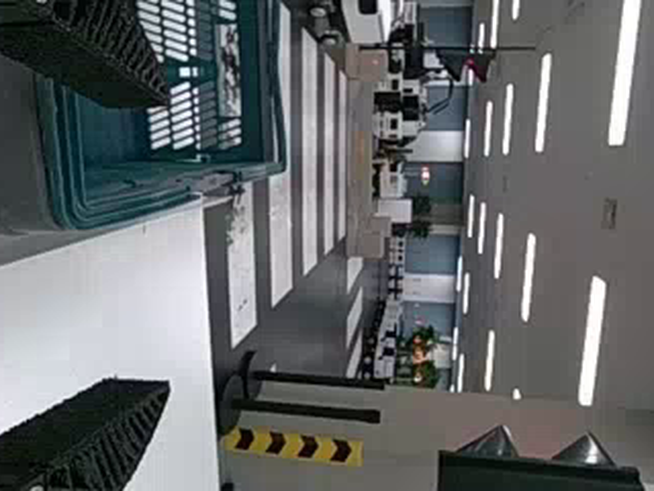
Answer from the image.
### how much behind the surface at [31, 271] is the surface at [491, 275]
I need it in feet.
28.1ft

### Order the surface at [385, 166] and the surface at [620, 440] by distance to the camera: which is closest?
The surface at [620, 440]

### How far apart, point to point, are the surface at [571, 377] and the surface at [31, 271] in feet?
16.6ft

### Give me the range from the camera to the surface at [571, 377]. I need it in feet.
14.5ft

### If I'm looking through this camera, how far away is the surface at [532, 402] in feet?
9.6ft

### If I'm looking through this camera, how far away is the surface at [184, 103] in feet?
1.5ft

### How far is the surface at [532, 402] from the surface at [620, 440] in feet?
1.8ft

